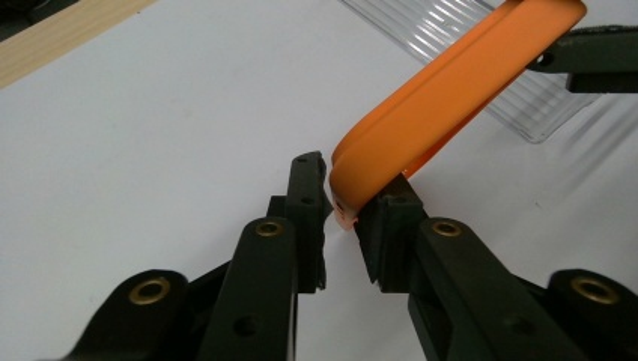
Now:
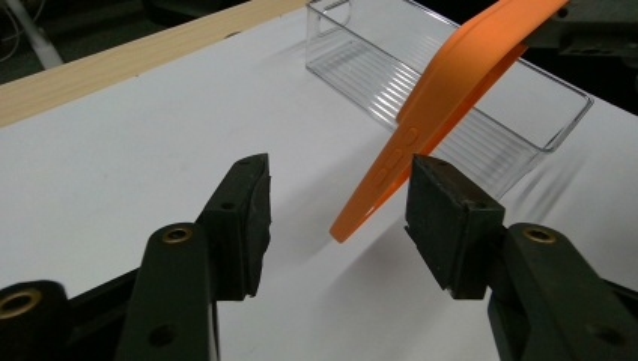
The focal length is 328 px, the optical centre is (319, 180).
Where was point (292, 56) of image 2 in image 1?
out of view
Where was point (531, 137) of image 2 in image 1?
hidden
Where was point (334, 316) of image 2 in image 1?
[340, 268]
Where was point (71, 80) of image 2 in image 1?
[81, 22]
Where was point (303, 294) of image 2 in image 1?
hidden
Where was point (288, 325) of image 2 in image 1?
hidden
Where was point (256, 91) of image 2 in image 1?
[265, 19]
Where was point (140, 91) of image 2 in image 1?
[145, 29]
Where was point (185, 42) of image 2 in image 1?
out of view
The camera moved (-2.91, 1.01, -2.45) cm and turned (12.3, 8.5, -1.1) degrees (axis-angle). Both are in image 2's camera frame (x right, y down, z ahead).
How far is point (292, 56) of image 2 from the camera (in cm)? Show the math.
In image 1: out of view, so can't triangulate
Depth by eye ≈ 39.5 cm
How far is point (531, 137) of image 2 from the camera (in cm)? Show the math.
In image 1: hidden, so can't triangulate
Depth by eye ≈ 34.7 cm
